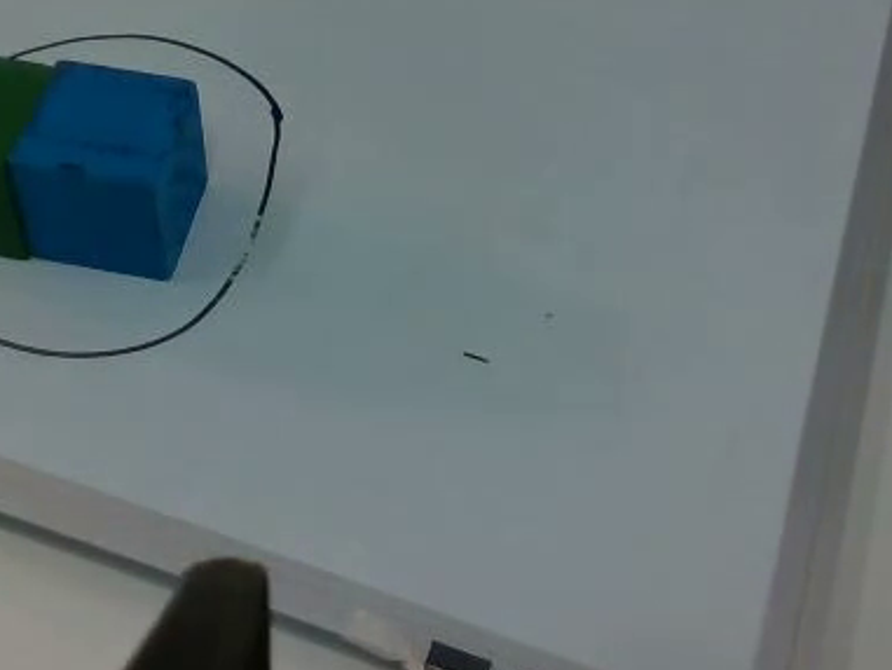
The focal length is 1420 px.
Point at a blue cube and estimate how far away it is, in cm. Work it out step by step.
Position in the image: (111, 153)
Edge pixels: (91, 265), (126, 71)
Size in the image = √((126 − 91)² + (265 − 71)²) = 197 px
True size ≈ 6.7 cm
Distance = focal length × true size / size in the image = 1420 × 6.7 / 197 = 48.3 cm
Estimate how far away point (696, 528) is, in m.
0.430
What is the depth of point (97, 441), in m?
0.451
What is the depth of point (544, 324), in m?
0.480
